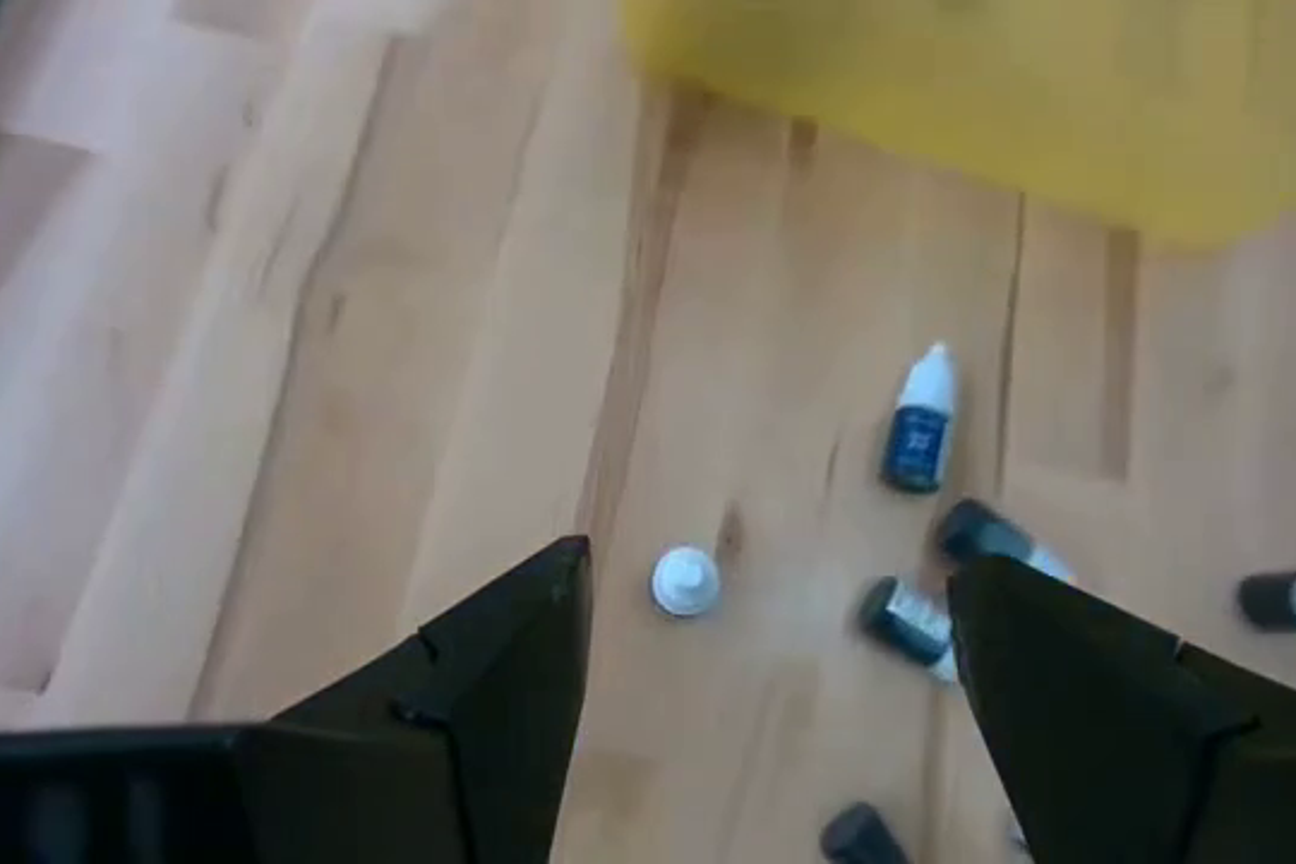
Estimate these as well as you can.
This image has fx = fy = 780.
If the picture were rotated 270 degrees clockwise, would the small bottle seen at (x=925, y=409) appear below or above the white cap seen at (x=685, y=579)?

above

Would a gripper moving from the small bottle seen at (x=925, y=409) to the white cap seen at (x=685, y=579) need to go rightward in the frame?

no

